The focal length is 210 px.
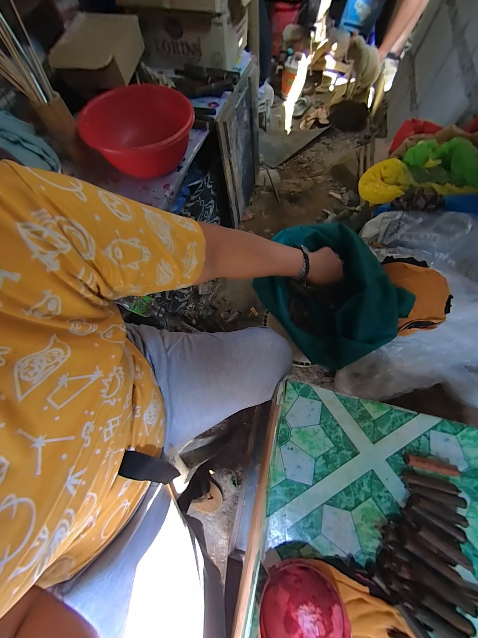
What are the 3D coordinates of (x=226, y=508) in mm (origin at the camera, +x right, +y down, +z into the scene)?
(-45, 696, 760)

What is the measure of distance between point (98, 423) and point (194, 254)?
227 mm

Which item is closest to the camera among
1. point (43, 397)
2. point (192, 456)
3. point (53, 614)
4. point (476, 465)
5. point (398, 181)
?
point (43, 397)

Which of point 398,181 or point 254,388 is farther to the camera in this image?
point 398,181

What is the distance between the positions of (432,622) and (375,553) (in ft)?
0.187

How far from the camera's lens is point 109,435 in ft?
0.778

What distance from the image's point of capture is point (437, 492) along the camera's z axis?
26.6 cm

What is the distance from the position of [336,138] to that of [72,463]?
205.1 centimetres

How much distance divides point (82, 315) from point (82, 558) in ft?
1.131

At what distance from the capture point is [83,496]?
0.214 m

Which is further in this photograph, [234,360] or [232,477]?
[232,477]

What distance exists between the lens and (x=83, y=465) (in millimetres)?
207

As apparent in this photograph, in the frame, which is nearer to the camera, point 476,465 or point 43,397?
point 43,397

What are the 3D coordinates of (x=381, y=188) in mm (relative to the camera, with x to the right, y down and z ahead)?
(404, -371, 588)

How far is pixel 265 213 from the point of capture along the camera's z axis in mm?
1155

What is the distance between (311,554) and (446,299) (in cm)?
53.7

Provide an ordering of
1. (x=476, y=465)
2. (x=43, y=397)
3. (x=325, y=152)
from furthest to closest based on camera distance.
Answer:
1. (x=325, y=152)
2. (x=476, y=465)
3. (x=43, y=397)

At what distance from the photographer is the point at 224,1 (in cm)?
67.6

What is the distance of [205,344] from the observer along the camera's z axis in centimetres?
42.5

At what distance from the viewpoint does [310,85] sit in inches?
64.22

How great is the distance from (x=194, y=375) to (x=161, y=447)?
13.0 cm

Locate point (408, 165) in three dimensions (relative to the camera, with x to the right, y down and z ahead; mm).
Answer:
(473, -429, 577)

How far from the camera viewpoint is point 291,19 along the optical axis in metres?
1.527
